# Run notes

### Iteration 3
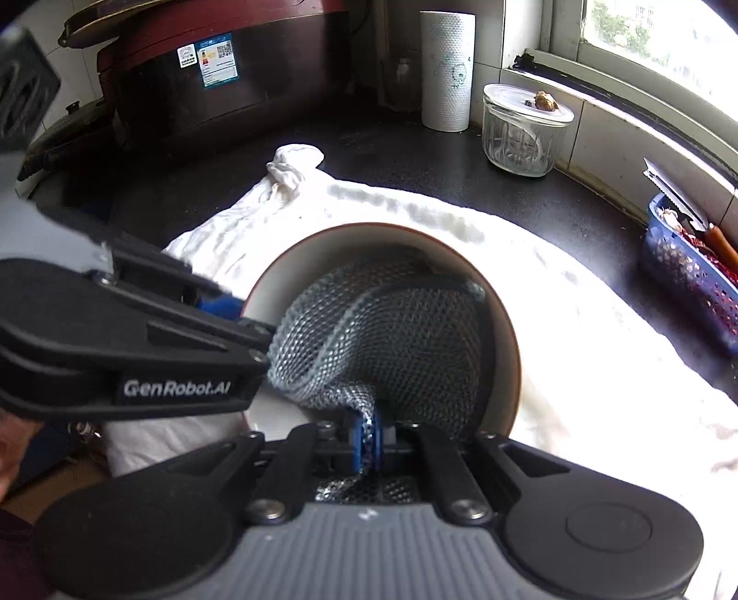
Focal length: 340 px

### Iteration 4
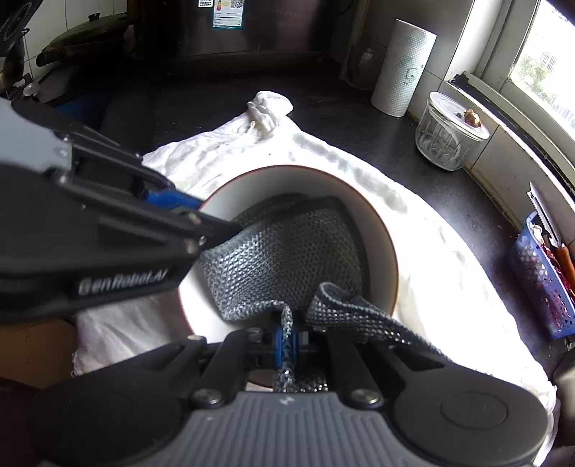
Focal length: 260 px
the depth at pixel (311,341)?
about 103 mm
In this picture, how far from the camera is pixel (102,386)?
about 49 mm
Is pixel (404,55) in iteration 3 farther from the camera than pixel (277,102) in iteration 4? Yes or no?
yes
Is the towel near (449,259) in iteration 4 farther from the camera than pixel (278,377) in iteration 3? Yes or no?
yes
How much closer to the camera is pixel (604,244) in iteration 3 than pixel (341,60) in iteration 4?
194 mm
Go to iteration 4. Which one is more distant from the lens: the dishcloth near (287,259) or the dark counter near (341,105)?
the dark counter
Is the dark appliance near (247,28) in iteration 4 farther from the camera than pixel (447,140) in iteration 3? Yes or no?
no
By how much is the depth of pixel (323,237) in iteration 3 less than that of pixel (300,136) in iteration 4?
179 mm
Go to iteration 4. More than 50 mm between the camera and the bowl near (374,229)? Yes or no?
yes
